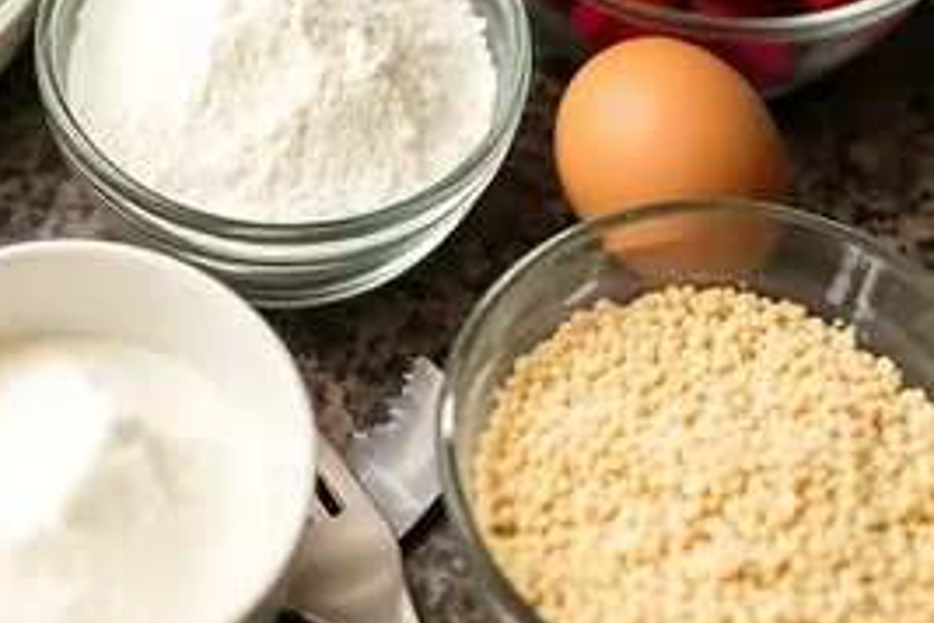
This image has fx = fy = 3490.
The camera's distance to the spot at pixel (x=932, y=120) is greater than its distance to the white bowl of sugar located at (x=61, y=495) by 129mm.
The spot at pixel (x=61, y=470) lies at a distance from the brown egg located at (x=669, y=155) of about 148mm.
The spot at pixel (x=61, y=470) has a depth from the camera of 676mm.
From the look of it, the brown egg located at (x=669, y=155) is 734mm from the camera.
The camera is separated from the glass bowl of white flour located at (x=285, y=71) by 751mm.
The z-distance from the camera to the spot at pixel (x=746, y=197) is 744mm.
